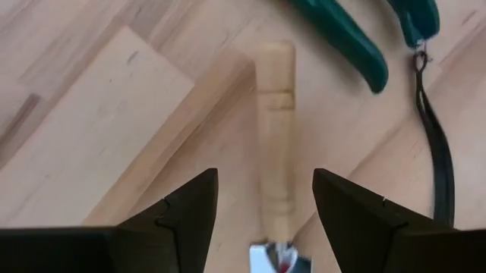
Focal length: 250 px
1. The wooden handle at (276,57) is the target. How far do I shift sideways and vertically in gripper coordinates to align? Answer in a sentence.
The alignment correction needed for the wooden handle at (276,57) in gripper coordinates is 0.2 cm to the right and 5.2 cm up.
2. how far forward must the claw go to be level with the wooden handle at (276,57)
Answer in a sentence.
The along-axis distance from the fingertips to the wooden handle at (276,57) works out to 0.7 cm.
